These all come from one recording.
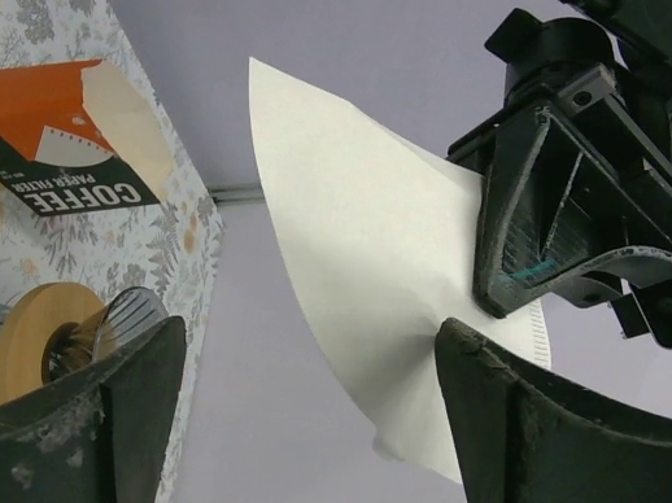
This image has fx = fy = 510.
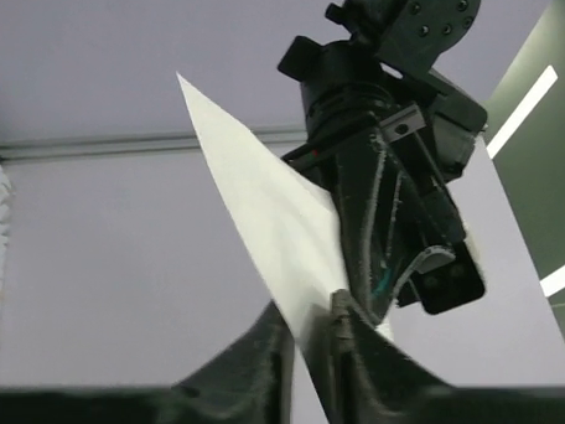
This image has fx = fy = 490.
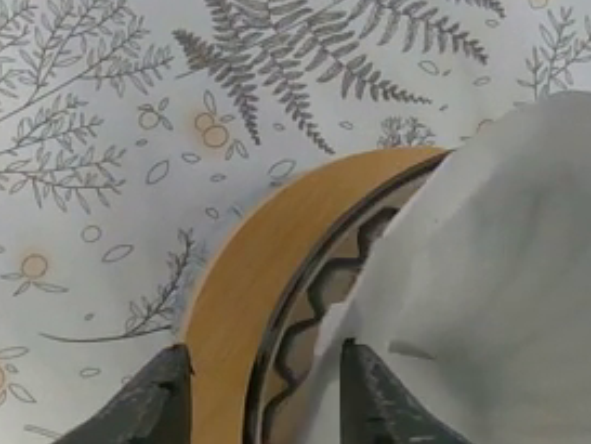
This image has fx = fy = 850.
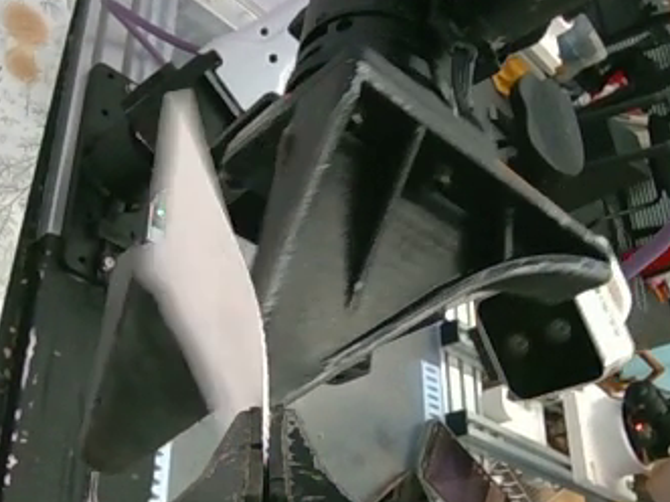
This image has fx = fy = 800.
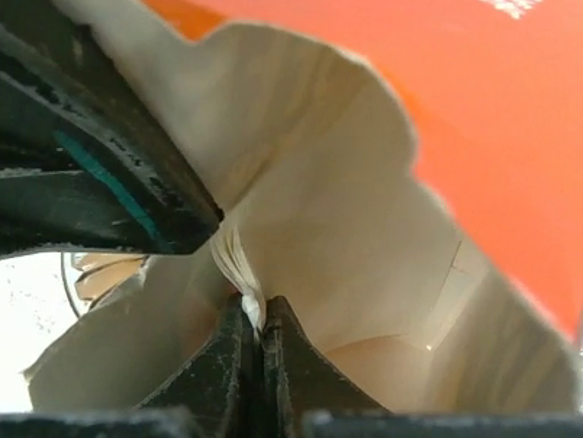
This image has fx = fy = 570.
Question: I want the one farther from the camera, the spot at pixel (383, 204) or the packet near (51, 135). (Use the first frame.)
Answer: The packet near (51, 135).

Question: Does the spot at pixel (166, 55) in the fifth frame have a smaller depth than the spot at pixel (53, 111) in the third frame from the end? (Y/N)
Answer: Y.

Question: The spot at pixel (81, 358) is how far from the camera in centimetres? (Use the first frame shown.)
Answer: 31.1 cm.

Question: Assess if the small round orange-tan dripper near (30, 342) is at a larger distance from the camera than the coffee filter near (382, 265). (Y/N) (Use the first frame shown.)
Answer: Y.

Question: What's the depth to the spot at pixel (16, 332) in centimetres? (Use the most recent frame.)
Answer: 38.1 cm.

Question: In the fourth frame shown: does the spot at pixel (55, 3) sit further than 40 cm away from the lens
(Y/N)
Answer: Y.

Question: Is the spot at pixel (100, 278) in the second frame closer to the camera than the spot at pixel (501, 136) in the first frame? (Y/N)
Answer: N.

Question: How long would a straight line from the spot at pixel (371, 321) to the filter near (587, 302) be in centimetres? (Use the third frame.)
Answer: 5.0 cm.

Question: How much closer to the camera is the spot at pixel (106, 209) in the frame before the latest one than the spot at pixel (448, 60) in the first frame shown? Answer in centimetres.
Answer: 15.0 cm.

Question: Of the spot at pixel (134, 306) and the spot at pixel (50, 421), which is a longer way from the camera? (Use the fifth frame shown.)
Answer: The spot at pixel (134, 306).

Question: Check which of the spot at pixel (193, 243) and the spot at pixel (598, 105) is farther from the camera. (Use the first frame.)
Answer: The spot at pixel (193, 243).

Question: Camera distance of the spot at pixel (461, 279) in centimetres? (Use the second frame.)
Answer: 29.7 cm.

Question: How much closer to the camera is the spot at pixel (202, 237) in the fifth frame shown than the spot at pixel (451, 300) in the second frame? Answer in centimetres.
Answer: 19.7 cm.

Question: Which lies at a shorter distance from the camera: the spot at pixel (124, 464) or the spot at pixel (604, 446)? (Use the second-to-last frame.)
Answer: The spot at pixel (124, 464).

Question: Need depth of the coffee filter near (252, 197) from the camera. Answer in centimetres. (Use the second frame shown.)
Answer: 13.4 cm.

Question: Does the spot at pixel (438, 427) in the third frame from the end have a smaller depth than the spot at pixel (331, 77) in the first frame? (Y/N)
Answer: Y.

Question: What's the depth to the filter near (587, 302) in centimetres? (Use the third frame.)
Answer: 17.6 cm.

